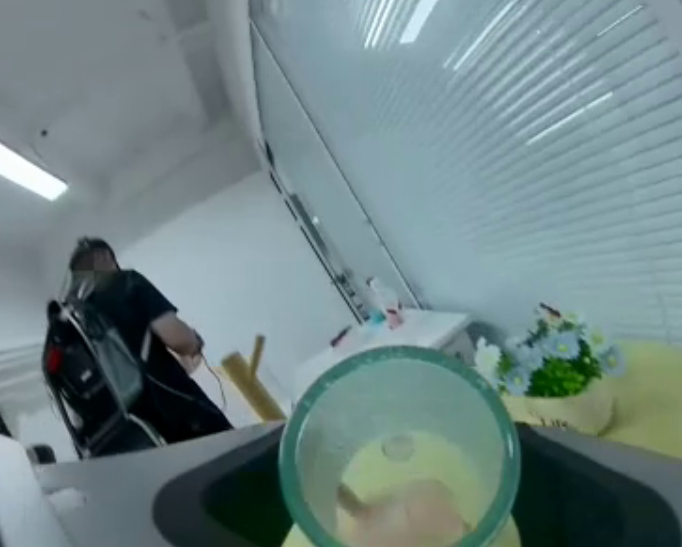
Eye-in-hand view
The depth gap between the spot at (534, 262) and the farther spot at (186, 209) is 2.575 m.
Measured from the camera, the spot at (284, 211) sits behind the spot at (581, 390) by 2.963 m.
From the lens, the spot at (545, 106) is about 0.313 m away.
